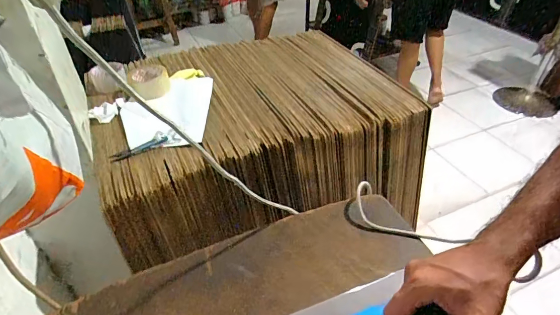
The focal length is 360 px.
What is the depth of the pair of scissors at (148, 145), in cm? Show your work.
Edges: (109, 157), (178, 135)
Real span across the view ≈ 15.3 cm
Span in pixels = sqrt((178 - 109)^2 + (157 - 135)^2) = 72 px
Depth = focal length * real span / span in pixels = 360 * 15.3 / 72 = 76.5 cm
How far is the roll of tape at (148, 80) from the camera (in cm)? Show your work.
Edges: (127, 82), (170, 82)
Real span across the view ≈ 11.4 cm
Span in pixels = 170 - 127 = 43 px
Depth = focal length * real span / span in pixels = 360 * 11.4 / 43 = 95.4 cm
